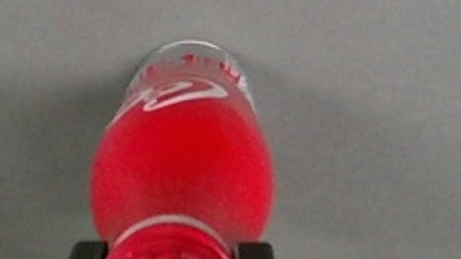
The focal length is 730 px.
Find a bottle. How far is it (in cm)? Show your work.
Position in the image: (182, 172)
Edge pixels: (93, 218), (267, 218)
Span in pixels = 267 - 93 = 174 px
Actual span ~ 4.3 cm
Distance = focal length * actual span / span in pixels = 730 * 4.3 / 174 = 18.0 cm
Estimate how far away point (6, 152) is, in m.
0.32
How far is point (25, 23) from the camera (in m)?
0.31
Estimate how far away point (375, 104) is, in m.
0.32
